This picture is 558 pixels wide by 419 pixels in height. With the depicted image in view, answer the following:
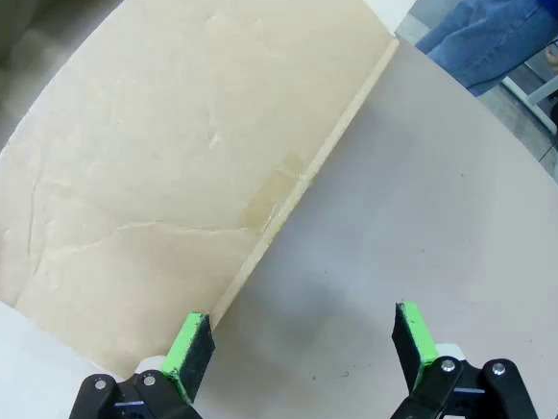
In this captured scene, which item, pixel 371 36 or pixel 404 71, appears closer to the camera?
pixel 371 36

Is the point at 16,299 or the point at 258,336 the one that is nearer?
the point at 16,299

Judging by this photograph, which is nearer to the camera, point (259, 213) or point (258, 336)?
point (259, 213)

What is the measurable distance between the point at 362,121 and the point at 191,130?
0.194 m

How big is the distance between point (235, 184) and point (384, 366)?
0.203 meters

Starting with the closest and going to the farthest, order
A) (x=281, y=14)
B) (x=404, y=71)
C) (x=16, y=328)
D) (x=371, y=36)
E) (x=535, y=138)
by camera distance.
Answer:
(x=281, y=14), (x=371, y=36), (x=16, y=328), (x=404, y=71), (x=535, y=138)

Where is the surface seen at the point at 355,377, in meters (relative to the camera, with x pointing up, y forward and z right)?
(-0.133, 0.251, 0.061)

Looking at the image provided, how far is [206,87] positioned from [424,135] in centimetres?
22.9

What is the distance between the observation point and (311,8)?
0.508 ft

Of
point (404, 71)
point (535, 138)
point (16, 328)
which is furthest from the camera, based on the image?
point (535, 138)

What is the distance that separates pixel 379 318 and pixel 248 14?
0.233 metres

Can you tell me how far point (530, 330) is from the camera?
0.900ft

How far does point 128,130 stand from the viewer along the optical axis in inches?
4.95

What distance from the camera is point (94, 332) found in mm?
125

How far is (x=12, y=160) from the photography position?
107mm

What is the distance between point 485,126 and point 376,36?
207 millimetres

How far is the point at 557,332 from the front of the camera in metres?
0.278

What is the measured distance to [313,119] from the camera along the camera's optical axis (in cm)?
16.3

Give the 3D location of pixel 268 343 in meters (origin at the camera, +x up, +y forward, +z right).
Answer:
(-0.101, 0.249, -0.008)

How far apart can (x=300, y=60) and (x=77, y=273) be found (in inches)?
5.37

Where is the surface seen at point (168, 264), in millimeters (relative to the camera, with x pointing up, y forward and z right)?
(-23, 138, -46)

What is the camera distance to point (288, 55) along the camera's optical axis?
15.2 cm

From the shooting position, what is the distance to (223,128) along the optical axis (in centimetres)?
14.3
